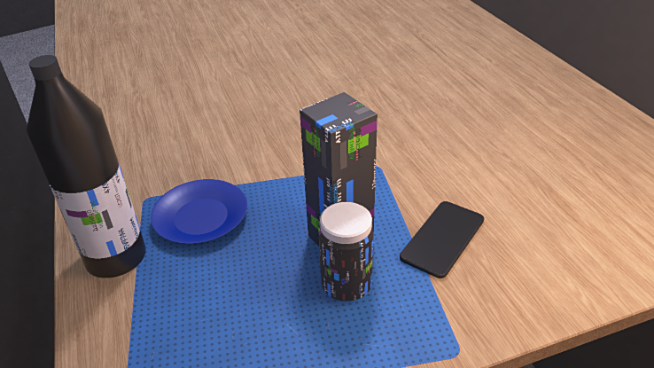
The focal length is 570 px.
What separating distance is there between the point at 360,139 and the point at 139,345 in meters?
0.37

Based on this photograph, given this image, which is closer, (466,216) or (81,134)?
(81,134)

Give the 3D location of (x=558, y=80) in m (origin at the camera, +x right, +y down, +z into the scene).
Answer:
(0.468, -0.210, 1.178)

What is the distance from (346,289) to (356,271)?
0.03m

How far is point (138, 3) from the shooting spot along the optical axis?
1.58 m

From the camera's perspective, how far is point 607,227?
0.85 metres

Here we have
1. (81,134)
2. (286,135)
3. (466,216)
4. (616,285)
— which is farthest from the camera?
(286,135)

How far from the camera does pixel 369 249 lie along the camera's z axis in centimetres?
70.5

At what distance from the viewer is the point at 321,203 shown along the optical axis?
30.14 inches

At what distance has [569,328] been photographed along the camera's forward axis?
0.71 meters

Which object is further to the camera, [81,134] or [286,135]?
[286,135]

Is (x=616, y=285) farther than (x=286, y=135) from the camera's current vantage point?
No

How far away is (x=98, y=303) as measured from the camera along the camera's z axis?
760 millimetres

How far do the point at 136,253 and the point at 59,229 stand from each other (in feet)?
0.54

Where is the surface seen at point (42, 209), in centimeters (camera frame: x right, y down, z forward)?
(-87.3, 7.9, 174.0)

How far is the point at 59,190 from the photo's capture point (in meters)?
0.70

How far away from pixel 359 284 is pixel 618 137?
589 mm

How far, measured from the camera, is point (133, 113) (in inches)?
44.48

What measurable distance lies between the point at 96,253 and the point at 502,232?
57.0cm

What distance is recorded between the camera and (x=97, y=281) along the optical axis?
0.79 metres

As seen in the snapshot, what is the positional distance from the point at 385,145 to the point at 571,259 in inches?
14.28

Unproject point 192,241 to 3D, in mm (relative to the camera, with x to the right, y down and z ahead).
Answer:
(-193, 83, 821)

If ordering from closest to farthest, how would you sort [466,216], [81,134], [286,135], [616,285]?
1. [81,134]
2. [616,285]
3. [466,216]
4. [286,135]
